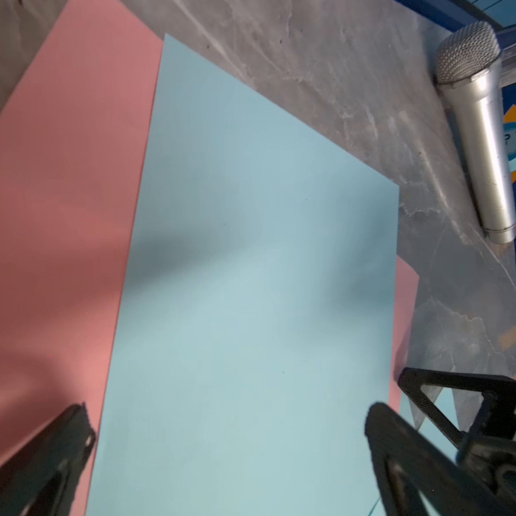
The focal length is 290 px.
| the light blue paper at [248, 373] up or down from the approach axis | down |
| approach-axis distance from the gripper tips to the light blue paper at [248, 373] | 5cm |
